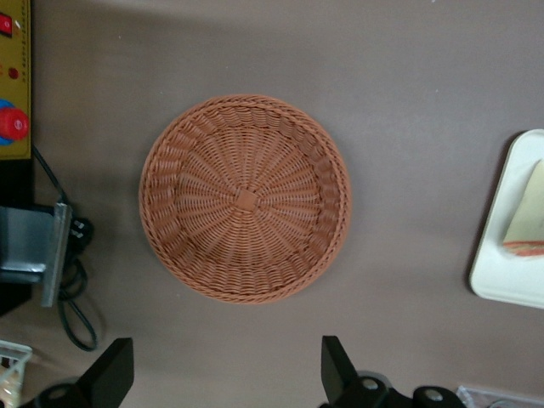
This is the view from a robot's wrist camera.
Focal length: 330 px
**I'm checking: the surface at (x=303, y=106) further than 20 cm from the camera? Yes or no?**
Yes.

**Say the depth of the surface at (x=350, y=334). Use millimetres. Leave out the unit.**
550

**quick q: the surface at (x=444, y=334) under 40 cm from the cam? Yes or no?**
No.

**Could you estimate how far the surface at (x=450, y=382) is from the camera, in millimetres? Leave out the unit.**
562

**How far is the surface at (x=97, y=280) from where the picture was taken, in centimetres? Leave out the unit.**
54.2

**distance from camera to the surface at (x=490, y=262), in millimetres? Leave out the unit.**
518

